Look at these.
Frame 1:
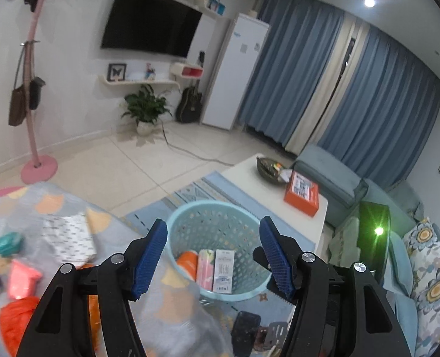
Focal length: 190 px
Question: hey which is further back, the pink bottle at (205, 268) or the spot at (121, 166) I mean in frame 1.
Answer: the spot at (121, 166)

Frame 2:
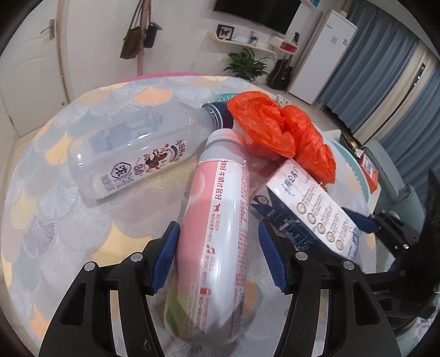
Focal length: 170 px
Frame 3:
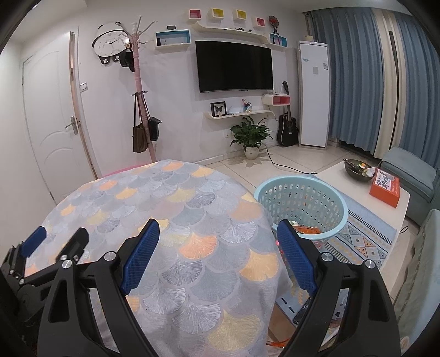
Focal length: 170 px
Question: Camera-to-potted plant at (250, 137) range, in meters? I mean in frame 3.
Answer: 1.973 meters

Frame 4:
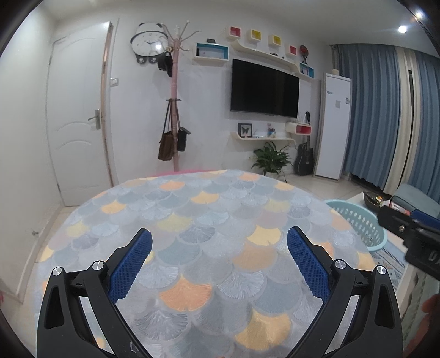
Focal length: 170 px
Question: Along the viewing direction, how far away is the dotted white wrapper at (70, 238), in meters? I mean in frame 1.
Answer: 0.181 meters

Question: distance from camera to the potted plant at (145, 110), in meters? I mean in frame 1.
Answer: 1.649 meters

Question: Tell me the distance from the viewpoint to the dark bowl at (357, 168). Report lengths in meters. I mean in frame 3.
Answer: 0.873 meters

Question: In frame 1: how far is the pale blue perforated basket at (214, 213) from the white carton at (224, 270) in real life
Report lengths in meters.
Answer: 0.165 meters

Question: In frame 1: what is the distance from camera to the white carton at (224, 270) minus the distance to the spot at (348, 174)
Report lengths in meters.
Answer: -1.390 meters

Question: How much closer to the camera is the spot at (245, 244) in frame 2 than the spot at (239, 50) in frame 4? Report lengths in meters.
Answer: 1.402 meters

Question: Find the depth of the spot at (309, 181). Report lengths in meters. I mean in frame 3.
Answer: 0.493 meters

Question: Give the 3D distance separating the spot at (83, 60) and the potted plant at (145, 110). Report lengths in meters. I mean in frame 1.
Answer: 0.830 meters

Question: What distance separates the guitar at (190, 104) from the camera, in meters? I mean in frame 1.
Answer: 2.363 meters

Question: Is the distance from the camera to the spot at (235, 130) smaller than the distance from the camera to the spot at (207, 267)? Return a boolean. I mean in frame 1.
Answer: false

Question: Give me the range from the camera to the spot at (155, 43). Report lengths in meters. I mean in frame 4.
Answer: 1.168 meters

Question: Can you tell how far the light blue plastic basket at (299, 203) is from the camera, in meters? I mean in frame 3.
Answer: 0.537 meters

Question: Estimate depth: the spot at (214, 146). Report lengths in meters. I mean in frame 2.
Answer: 0.138 meters

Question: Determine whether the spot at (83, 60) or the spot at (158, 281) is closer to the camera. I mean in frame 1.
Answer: the spot at (158, 281)

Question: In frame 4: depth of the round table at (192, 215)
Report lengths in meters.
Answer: 0.293 meters

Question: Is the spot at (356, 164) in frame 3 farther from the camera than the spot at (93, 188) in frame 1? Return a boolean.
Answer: false

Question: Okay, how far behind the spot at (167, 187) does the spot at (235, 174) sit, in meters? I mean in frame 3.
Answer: 1.511 meters

